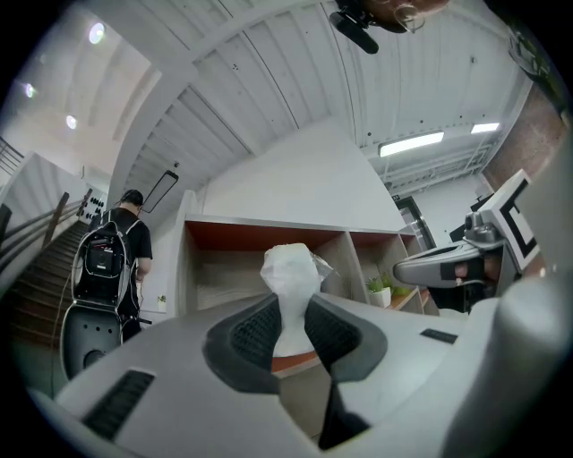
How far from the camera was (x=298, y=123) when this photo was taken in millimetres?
1382

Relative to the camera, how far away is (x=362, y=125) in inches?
56.13

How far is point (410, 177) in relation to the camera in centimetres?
239.1

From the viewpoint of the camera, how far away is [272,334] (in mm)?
91

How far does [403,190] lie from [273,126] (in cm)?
325.7

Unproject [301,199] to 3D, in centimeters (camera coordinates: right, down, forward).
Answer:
(9.8, -21.5, 101.8)

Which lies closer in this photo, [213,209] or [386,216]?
[386,216]

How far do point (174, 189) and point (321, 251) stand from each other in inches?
101.24

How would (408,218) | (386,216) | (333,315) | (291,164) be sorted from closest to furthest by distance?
(333,315) < (386,216) < (291,164) < (408,218)

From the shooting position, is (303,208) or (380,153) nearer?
(303,208)

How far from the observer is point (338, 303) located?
8.0cm

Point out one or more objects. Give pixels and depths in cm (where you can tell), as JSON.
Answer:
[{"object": "pack", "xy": [293, 289], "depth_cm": 9.7}, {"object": "black backpack", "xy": [111, 260]}]

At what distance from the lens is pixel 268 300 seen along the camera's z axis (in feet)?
0.299

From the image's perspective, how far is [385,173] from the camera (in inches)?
80.96

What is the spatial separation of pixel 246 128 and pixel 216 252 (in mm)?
1608

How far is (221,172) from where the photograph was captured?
1.782 meters

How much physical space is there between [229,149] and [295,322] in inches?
77.07

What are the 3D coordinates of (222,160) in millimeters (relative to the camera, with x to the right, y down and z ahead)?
(-910, -918, 1644)
